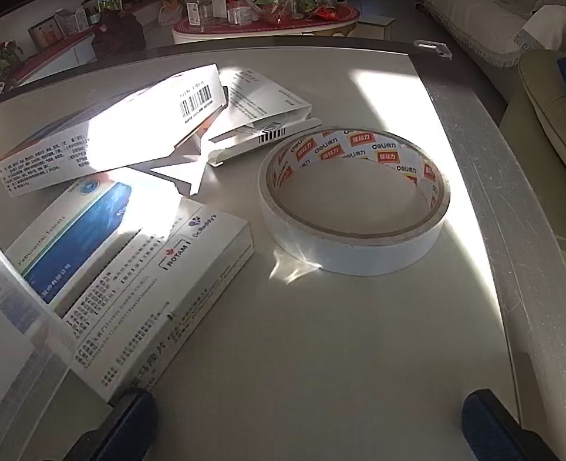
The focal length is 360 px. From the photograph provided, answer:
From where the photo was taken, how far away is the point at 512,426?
70 millimetres

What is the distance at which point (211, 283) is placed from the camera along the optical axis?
0.404 feet

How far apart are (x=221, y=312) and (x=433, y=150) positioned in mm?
148

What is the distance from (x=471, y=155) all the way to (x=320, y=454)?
180mm

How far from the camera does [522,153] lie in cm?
58.3

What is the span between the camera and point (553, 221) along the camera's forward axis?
0.497 meters

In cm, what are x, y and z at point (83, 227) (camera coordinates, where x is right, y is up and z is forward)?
(-8.5, 0.4, 14.0)

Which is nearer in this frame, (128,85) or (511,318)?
(511,318)

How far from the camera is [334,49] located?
0.326 m

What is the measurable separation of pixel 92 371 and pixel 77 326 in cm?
1.9

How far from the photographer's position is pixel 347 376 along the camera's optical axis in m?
0.109

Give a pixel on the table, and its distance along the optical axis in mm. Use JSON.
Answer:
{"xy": [312, 361], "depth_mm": 113}

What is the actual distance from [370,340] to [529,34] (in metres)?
1.242

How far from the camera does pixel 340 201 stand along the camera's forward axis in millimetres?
165

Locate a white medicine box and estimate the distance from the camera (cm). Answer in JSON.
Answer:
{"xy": [147, 296], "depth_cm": 11.4}

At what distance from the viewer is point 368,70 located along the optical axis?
28.4 cm

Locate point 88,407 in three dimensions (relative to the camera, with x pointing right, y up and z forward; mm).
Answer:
(-71, -59, 105)

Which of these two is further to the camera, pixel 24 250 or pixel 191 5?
pixel 191 5

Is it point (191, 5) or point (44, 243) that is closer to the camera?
point (44, 243)
